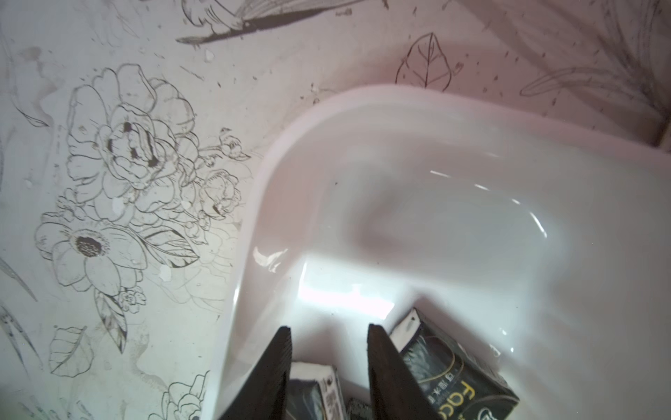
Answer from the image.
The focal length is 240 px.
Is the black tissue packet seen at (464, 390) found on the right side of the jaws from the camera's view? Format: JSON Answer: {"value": true}
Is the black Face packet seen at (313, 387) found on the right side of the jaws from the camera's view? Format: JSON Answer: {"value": false}
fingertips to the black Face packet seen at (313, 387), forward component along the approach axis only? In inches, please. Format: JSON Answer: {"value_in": 0.8}
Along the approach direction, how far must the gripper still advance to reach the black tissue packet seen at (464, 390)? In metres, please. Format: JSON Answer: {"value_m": 0.008}
